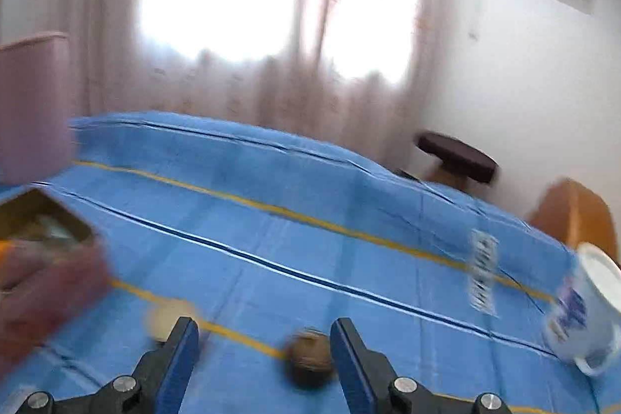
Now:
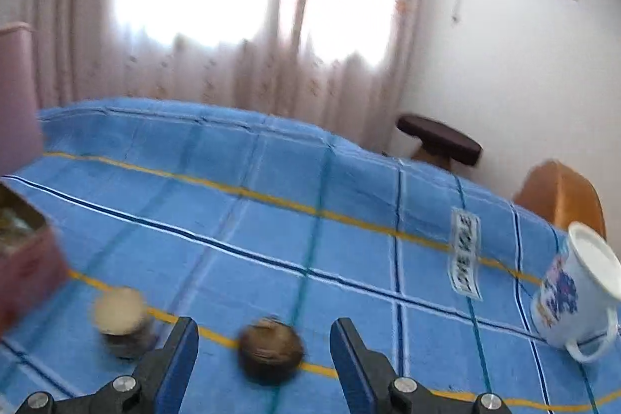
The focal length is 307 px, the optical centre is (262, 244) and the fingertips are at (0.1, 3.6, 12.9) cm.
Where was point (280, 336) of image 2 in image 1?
[321, 345]
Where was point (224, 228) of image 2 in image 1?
[261, 244]
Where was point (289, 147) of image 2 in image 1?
[321, 168]
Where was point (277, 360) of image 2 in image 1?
[319, 368]
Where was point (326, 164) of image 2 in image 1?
[357, 186]
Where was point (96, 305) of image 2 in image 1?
[148, 315]
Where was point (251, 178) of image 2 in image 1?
[284, 196]
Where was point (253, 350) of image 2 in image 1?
[297, 358]
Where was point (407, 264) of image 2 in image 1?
[430, 282]
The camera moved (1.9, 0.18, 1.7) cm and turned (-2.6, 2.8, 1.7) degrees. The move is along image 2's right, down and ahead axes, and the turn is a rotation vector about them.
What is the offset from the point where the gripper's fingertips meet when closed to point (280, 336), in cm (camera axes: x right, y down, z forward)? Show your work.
Match in image 1: (321, 345)
Lens distortion: too large to triangulate
Depth by eye ≈ 16.4 cm
Right of the camera = (x − centre x) × depth / focal length = (280 − 262) × 16.4 / 307 = 1.0 cm
Down from the camera = (y − centre y) × depth / focal length = (336 − 244) × 16.4 / 307 = 4.9 cm
Offset = (right, down, depth) − fingertips = (1.0, 4.9, 16.4) − (0.1, 3.6, 12.9) = (0.9, 1.3, 3.5) cm
Would the fingertips close on that exact spot? no
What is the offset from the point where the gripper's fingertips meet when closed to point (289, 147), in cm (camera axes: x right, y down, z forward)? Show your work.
Match in image 1: (321, 168)
Lens distortion: too large to triangulate
Depth by eye ≈ 30.9 cm
Right of the camera ≈ 2.8 cm
Down from the camera ≈ -10.2 cm
Offset = (right, down, depth) − fingertips = (2.8, -10.2, 30.9) − (0.1, 3.6, 12.9) = (2.7, -13.8, 18.0) cm
Would the fingertips close on that exact spot? no
